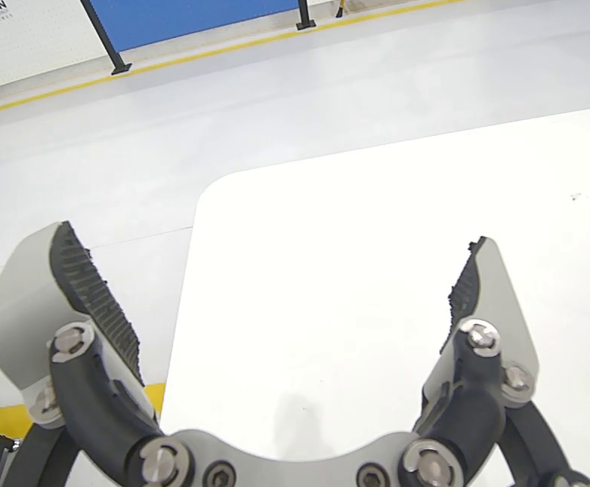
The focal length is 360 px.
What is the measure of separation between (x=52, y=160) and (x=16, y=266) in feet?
7.379

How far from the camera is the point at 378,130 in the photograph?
5.280 feet

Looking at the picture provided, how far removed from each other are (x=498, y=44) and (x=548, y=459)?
2.458 metres

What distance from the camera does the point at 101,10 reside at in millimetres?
2322

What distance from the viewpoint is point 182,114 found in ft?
6.592

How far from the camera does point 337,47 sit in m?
2.246

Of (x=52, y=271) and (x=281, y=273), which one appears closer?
(x=52, y=271)

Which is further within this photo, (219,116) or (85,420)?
(219,116)

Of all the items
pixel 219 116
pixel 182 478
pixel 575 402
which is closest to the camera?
pixel 182 478

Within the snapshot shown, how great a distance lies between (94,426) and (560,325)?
12.12 inches

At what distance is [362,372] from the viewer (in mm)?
269

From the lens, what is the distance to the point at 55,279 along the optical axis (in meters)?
0.091

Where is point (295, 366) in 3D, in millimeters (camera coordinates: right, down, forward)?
(0, 94, 280)

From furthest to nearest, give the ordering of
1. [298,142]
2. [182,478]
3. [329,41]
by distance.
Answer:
[329,41], [298,142], [182,478]

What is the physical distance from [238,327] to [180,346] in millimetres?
52

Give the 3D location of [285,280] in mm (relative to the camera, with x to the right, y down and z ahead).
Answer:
(-8, 34, 332)

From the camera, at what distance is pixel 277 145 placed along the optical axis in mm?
1660

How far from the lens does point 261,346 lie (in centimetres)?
29.6

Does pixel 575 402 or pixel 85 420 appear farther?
pixel 575 402

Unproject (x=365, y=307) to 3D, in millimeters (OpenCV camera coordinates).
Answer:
(58, 53, 302)

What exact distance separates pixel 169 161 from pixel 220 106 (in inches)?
19.67

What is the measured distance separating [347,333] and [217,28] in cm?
286.1

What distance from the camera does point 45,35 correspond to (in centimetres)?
237.7
